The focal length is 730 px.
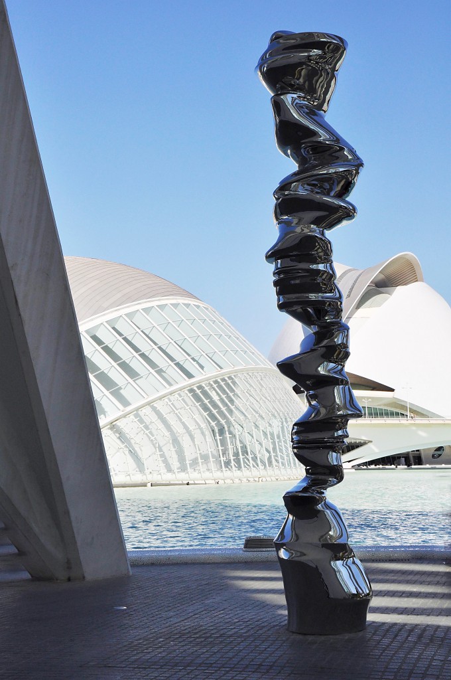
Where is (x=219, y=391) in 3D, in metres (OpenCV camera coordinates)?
(-0.19, 1.73, 24.61)

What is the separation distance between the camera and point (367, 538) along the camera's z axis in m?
10.2

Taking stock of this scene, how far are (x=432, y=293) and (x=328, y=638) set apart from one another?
6046 centimetres

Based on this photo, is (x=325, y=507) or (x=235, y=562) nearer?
(x=325, y=507)

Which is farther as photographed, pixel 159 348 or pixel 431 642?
pixel 159 348

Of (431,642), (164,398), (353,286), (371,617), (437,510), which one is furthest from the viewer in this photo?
(353,286)

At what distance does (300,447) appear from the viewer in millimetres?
3477

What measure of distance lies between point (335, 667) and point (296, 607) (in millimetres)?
586

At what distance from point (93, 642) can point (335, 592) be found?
1100 millimetres

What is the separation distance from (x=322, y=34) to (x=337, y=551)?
2431 millimetres

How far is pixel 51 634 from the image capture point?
346 cm

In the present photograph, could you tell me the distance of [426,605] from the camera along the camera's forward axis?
12.1ft

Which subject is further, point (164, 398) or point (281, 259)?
point (164, 398)

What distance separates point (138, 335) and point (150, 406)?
280 centimetres

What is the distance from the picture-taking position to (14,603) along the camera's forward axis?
4418 mm

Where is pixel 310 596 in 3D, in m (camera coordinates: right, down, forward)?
(0.37, 1.13, 3.24)

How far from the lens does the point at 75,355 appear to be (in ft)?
16.7

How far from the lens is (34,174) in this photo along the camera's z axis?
469 cm

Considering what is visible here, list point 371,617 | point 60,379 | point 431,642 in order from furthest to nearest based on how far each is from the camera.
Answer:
point 60,379 > point 371,617 > point 431,642

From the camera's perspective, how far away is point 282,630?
11.0 feet

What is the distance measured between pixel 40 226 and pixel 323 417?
240 cm

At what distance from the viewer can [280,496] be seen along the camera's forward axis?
1770cm

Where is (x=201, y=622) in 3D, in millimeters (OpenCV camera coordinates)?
(-115, 1380, 3580)
